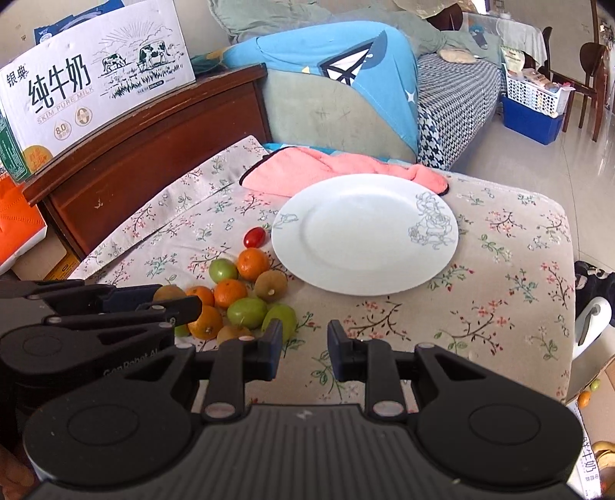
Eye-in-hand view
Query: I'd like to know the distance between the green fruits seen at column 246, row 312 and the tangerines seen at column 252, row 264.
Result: Just about 5.6 centimetres.
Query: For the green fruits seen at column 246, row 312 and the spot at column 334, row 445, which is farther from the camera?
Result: Probably the green fruits seen at column 246, row 312.
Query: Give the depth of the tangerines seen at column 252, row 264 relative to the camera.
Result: The camera is 27.2 centimetres from the tangerines seen at column 252, row 264.
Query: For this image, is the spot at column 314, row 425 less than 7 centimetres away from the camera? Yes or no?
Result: yes
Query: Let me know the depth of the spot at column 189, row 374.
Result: Approximately 7.9 centimetres.
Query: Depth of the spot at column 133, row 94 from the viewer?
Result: 35.9 centimetres.
